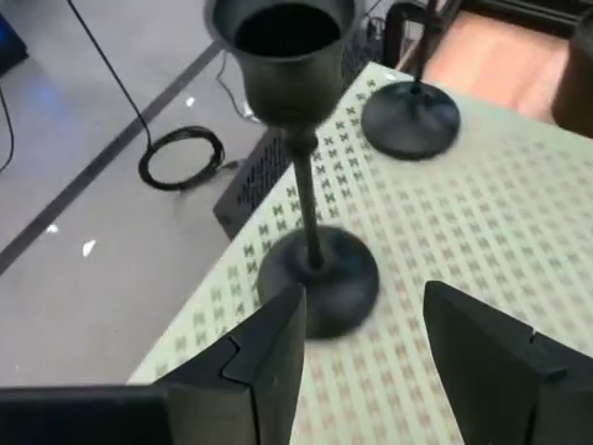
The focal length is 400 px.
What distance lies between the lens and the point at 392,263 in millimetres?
222

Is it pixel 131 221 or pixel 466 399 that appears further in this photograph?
pixel 131 221

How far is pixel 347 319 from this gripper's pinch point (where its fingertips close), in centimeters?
10.4

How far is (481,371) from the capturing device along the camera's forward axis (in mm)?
72

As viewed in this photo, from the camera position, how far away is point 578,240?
21.4 centimetres

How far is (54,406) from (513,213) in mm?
243

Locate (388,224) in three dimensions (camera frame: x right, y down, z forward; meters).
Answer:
(0.055, 0.001, 0.235)

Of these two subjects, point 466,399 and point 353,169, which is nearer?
point 466,399

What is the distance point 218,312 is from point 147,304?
114.8 cm

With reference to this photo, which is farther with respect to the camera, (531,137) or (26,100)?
(26,100)

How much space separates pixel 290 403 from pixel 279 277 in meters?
0.135

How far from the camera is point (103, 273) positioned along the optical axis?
4.425ft

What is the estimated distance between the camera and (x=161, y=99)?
170.9 cm

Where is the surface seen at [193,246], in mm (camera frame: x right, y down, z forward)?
(-338, 81, 1350)

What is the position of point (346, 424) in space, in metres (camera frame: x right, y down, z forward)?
(0.024, 0.095, 0.185)

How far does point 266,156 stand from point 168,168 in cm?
79.6

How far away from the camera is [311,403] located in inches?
7.55

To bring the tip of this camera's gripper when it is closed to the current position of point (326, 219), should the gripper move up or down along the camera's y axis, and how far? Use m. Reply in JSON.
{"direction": "up", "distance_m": 0.022}

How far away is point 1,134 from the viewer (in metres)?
1.722

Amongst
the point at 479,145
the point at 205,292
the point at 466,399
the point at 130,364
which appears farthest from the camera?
the point at 130,364

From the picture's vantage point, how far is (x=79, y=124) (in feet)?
5.566

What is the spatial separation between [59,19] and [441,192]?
241.6 centimetres

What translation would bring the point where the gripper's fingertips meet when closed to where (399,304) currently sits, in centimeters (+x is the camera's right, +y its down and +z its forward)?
(3.8, 2.4, 10.2)

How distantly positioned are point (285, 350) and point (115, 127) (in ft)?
5.856

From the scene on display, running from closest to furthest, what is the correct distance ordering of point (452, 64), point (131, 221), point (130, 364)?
1. point (452, 64)
2. point (130, 364)
3. point (131, 221)

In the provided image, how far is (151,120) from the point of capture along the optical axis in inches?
65.18

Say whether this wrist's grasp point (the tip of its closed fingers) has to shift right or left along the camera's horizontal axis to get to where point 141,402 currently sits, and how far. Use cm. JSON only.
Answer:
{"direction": "left", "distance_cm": 3.2}
